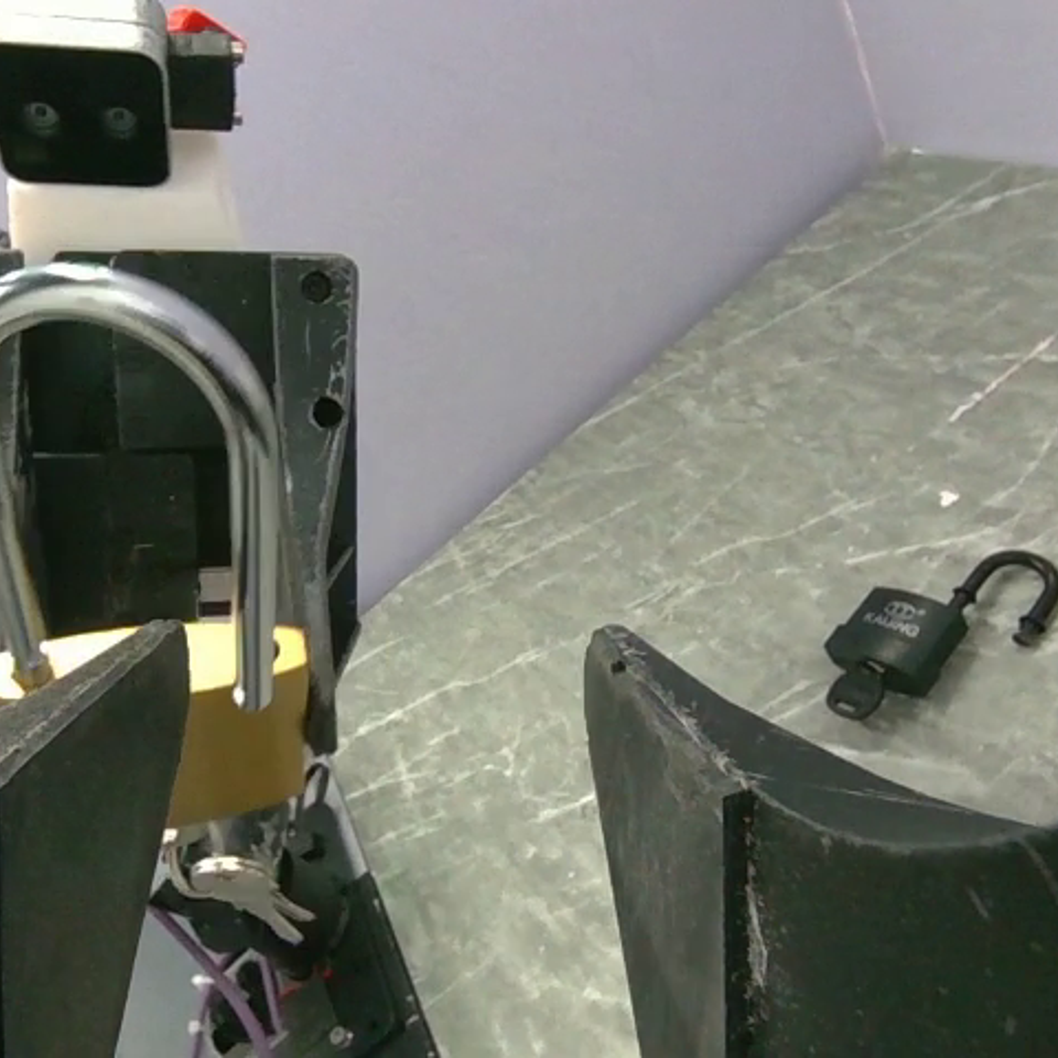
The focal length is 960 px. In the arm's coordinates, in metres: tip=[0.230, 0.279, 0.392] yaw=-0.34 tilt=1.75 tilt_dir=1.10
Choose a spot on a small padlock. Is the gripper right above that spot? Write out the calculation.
Small padlock: at (918, 633)
Where the gripper would land: below the image
Gap right in the image ≈ 0.078 m
Gap up in the image ≈ 0.253 m
Image right, in the arm's axes = (cos(yaw), sin(yaw)) = (cos(-0.34), sin(-0.34)) = (0.943, -0.333)
Image up, in the arm's axes = (-sin(yaw), cos(yaw)) = (0.333, 0.943)
Move = gap right * image right + gap up * image up = 0.078 * (0.943, -0.333) + 0.253 * (0.333, 0.943) = (0.158, 0.213) m
Target = tip + move = (0.230, 0.279) + (0.158, 0.213) = (0.388, 0.492) m
Distance to move = sqrt(0.158^2 + 0.213^2) = 0.265 m
Lined up (within 0.02 m)? 0.265 >= 0.02, so no
